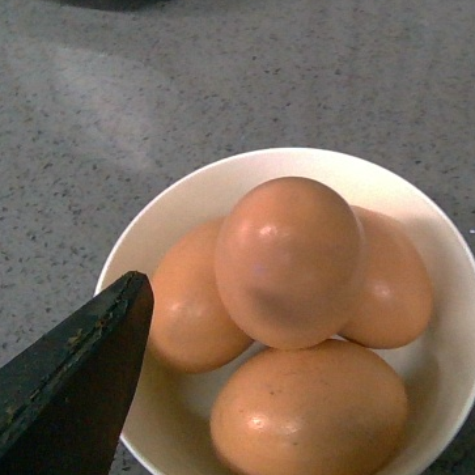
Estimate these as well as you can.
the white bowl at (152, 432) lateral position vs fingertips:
Left by 2.0 inches
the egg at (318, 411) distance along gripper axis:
0.4 inches
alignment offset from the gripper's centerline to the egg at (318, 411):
Left by 0.3 inches, down by 2.1 inches
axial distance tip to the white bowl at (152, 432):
0.3 inches
